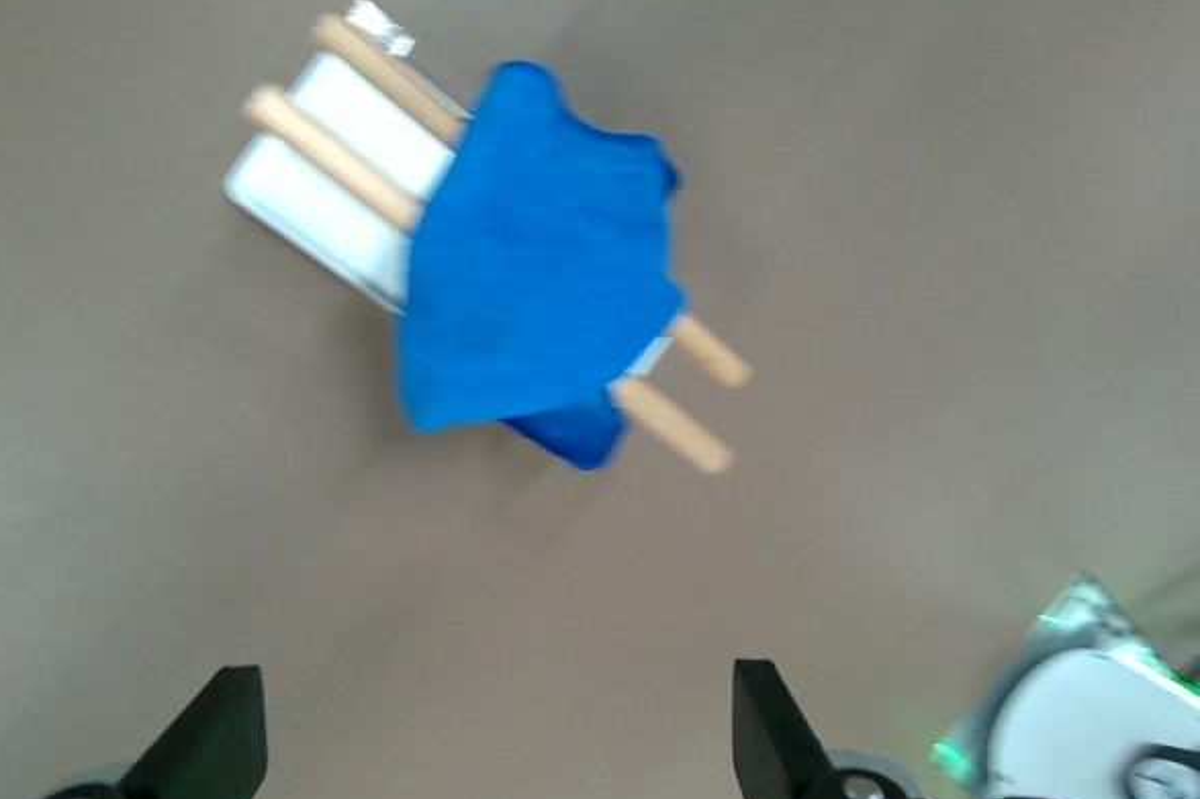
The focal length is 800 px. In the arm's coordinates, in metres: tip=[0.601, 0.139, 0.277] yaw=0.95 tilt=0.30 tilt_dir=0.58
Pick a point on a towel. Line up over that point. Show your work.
Towel: pixel (536, 256)
Where the gripper would land: (389, 398)
Offset right in the image: about 0.048 m
Offset up in the image: about 0.080 m
Image right, in the arm's axes = (cos(yaw), sin(yaw)) = (cos(0.95), sin(0.95)) = (0.582, 0.813)
Image up, in the arm's axes = (-sin(yaw), cos(yaw)) = (-0.813, 0.582)
Move = offset right * image right + offset up * image up = 0.048 * (0.582, 0.813) + 0.080 * (-0.813, 0.582) = (-0.037, 0.086) m
Target = tip + move = (0.601, 0.139) + (-0.037, 0.086) = (0.564, 0.225) m
Distance to move = sqrt((-0.037)^2 + 0.086^2) = 0.094 m
Already lined up (within 0.02 m)? 0.094 >= 0.02, so no
